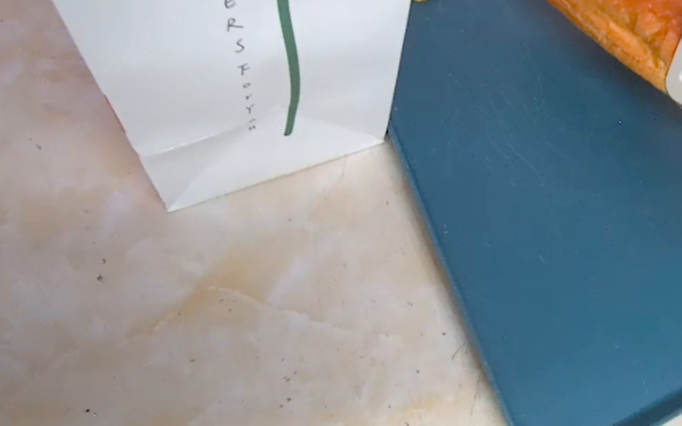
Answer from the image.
Input: From this vantage point, how far off is pixel 494,1 (metres)? Leave out the unit.
Output: 0.372
Input: depth of pixel 277,231
In metres, please. Leave out the unit.
Output: 0.319
Input: Let me know the depth of pixel 392,56. In metres, please. Leave out the unit.
Output: 0.268
Input: What's the z-distance of pixel 299,84 from the camera (metres)? Leave out the unit.
Output: 0.262
